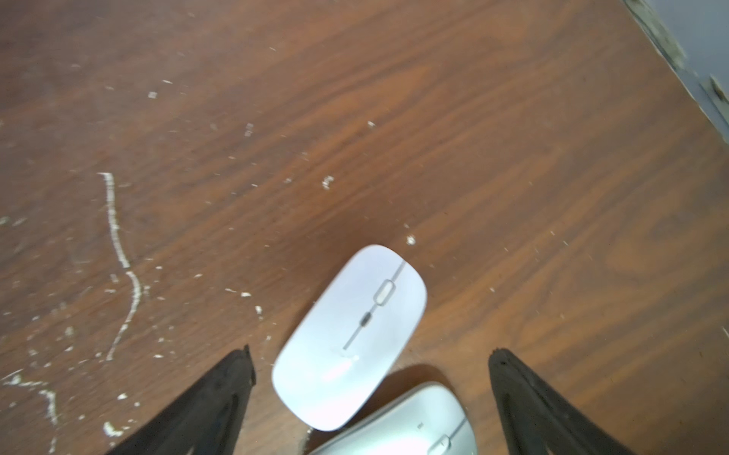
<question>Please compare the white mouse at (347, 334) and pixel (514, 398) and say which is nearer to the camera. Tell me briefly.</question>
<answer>The nearer one is pixel (514, 398).</answer>
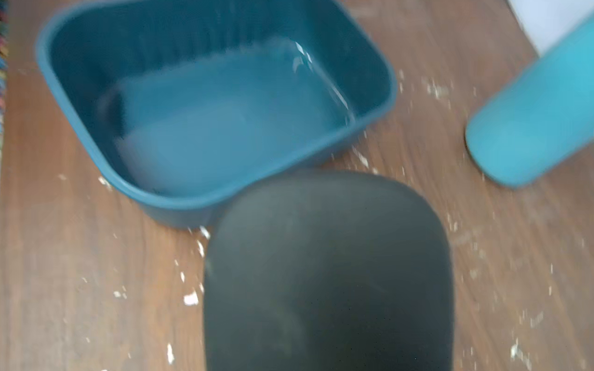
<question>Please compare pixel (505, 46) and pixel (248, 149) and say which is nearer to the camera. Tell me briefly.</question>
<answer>The nearer one is pixel (248, 149).</answer>
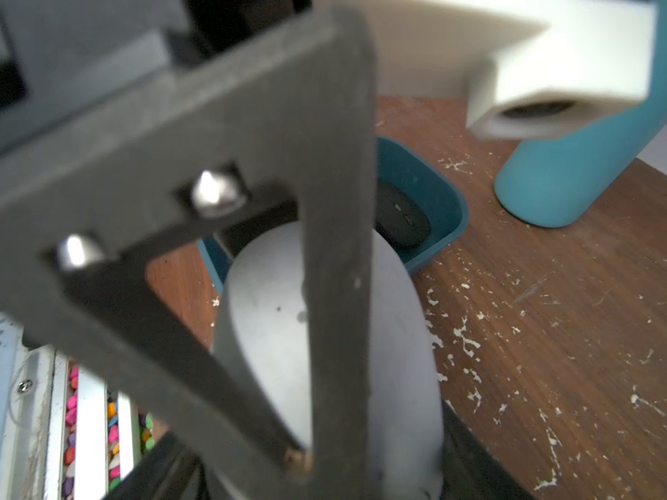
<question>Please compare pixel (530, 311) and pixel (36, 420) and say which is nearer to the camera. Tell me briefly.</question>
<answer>The nearer one is pixel (36, 420).</answer>
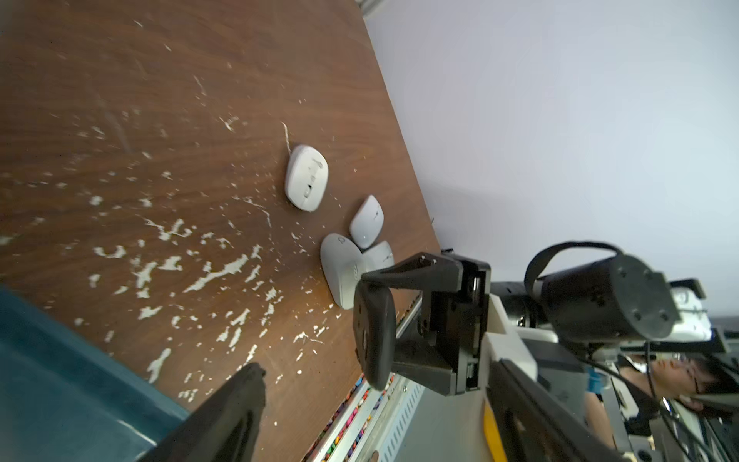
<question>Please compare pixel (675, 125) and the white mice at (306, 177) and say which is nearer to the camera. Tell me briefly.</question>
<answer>The nearer one is the white mice at (306, 177).</answer>
